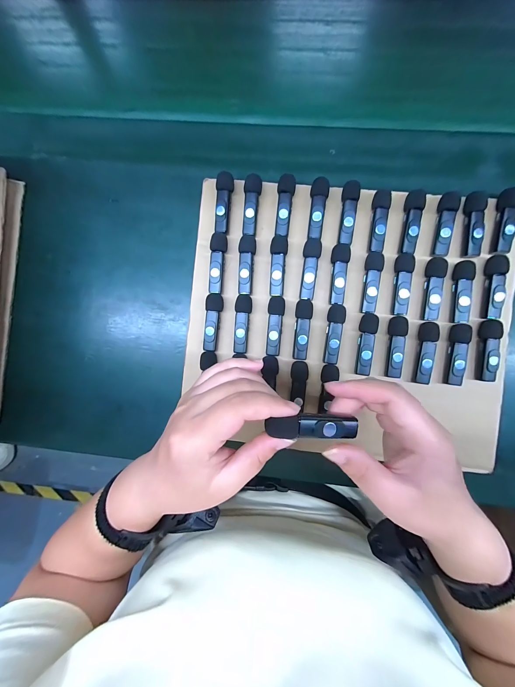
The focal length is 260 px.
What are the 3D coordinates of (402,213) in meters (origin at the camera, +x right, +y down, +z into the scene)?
(0.158, -0.140, 0.281)

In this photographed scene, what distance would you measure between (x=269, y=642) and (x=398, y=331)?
0.274 metres

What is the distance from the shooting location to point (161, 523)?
0.771 ft

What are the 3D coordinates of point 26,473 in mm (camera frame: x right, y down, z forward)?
(-953, 534, 1069)

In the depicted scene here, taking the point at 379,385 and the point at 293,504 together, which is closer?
the point at 379,385

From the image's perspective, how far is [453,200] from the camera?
0.887 feet

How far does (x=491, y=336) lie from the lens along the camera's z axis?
270 mm

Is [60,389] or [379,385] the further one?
[60,389]

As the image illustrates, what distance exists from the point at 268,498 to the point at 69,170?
457 mm

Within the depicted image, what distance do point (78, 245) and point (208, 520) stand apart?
0.336 m

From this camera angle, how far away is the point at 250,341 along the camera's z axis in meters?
0.299

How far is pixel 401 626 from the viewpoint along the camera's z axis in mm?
175

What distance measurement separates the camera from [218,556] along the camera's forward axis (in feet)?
0.682

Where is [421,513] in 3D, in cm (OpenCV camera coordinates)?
(10.5, 10.8, 16.6)

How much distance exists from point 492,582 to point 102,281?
1.496ft

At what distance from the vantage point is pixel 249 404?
0.531 feet

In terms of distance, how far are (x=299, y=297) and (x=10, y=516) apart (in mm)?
1514

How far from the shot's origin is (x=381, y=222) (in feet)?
0.899

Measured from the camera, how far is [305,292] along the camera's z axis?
28.6 centimetres

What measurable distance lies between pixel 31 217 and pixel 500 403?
0.581m

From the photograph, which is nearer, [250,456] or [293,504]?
[250,456]
